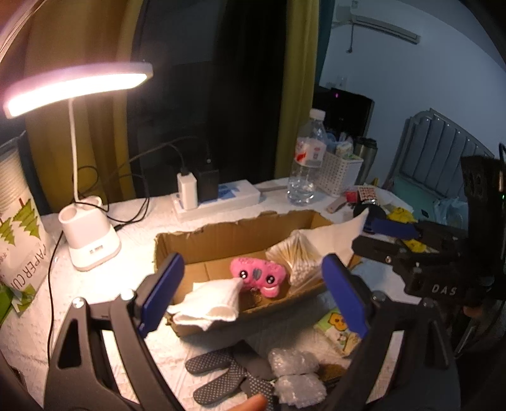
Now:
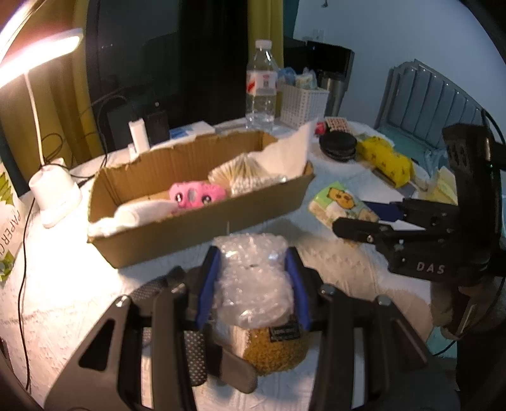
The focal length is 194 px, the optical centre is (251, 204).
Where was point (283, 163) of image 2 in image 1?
[334, 246]
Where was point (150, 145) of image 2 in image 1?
[198, 203]
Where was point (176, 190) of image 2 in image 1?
[240, 267]
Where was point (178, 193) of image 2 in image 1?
[242, 271]
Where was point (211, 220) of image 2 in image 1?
[283, 304]
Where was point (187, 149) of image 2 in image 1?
[249, 225]
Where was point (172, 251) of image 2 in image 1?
[238, 324]
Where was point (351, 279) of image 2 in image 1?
hidden
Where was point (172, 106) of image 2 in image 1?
[203, 147]
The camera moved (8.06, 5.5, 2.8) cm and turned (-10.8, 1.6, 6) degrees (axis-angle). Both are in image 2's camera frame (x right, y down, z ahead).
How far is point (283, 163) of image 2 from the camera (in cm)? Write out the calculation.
In image 1: (334, 246)
Lens distortion: too large to triangulate
Depth by eye ≈ 25.1 cm
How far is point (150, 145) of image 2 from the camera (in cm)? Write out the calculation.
In image 1: (198, 203)
Lens distortion: too large to triangulate
Depth by eye ≈ 33.3 cm
